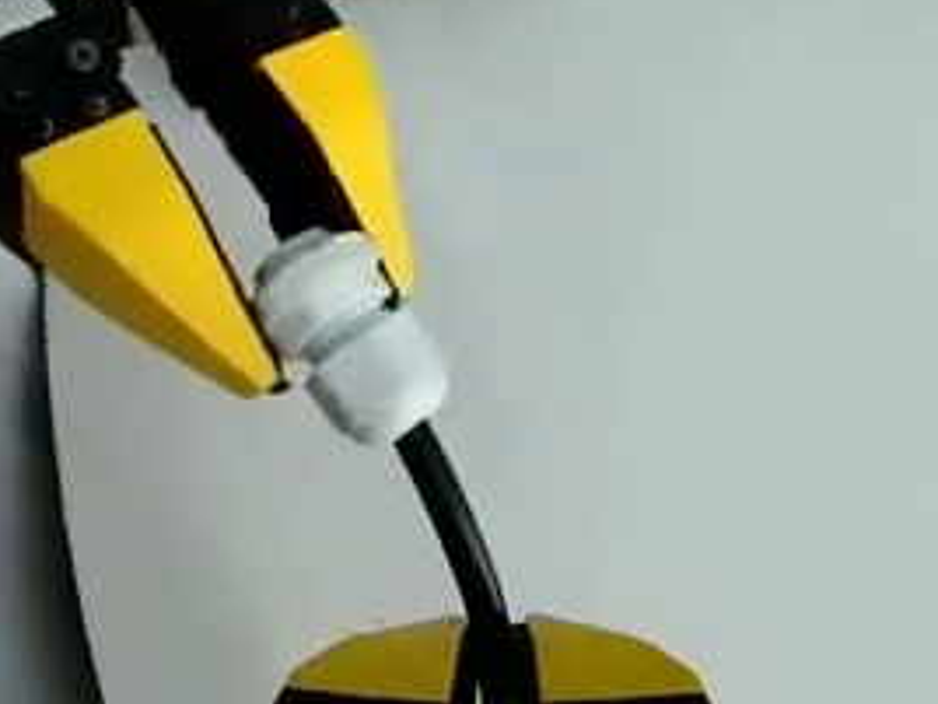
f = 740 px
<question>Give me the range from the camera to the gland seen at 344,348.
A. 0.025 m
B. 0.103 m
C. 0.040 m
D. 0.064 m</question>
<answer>B</answer>
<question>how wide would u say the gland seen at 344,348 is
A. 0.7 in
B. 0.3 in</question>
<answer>A</answer>
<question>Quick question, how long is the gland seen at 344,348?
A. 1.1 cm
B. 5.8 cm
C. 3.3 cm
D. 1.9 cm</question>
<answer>C</answer>
